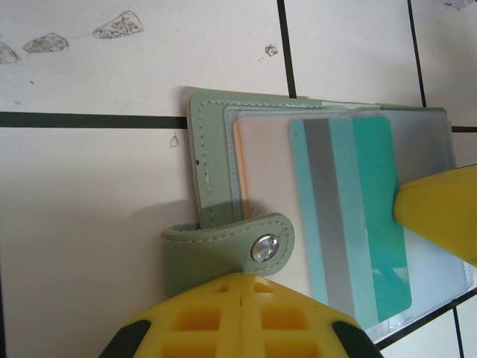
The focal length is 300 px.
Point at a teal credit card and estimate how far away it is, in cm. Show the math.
Location: (345, 160)
Edge pixels: (339, 119), (367, 327)
Apparent size = sqrt((367 - 339)**2 + (327 - 119)**2) = 210 px
Real size ~ 8.7 cm
Distance = focal length * real size / apparent size = 300 * 8.7 / 210 = 12.4 cm
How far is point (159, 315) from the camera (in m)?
0.066
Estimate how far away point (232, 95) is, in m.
0.102
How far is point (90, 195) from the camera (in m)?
0.080
